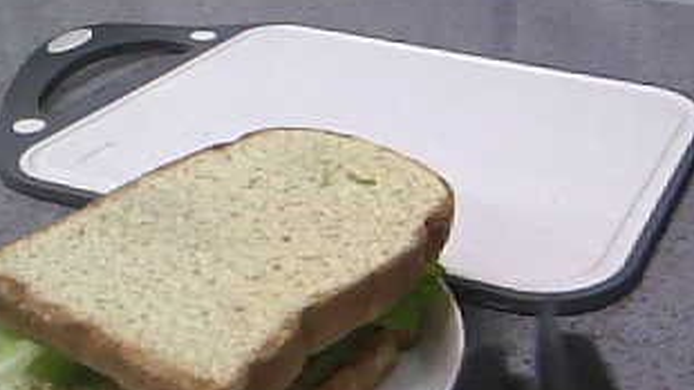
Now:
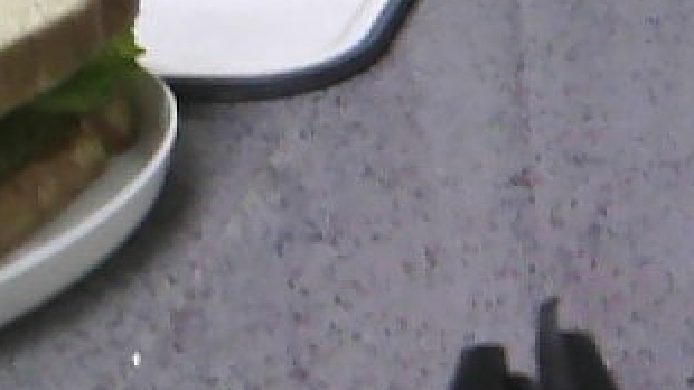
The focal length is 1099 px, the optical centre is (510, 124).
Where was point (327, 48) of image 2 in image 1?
[588, 271]
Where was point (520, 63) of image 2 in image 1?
out of view
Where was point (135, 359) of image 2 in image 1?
out of view
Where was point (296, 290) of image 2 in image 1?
out of view
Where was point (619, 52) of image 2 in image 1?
out of view
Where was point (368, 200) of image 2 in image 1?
out of view
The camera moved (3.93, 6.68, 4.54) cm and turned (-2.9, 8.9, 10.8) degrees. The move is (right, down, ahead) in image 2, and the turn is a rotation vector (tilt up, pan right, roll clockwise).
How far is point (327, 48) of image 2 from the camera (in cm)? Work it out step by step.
Same point in image 1: (588, 271)
Lens distortion: small
Without the rotation = (588, 271) rotated by (2.9, -8.9, -10.8) degrees = (439, 214)
Disparity in y = 214 - 48 = 166 px
Pixels from centre = 214 - 124 = 90 px
Depth = (focal length × move down - pixels from centre × move ahead) / disparity = (1099 × 6.68 - 90 × 4.54) / 166 = (7341.32 - 408.6) / 166 = 6932.72 / 166 = 41.8 cm
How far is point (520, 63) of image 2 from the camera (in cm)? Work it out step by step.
Same point in image 1: out of view, so can't triangulate
Depth by eye ≈ 41.4 cm
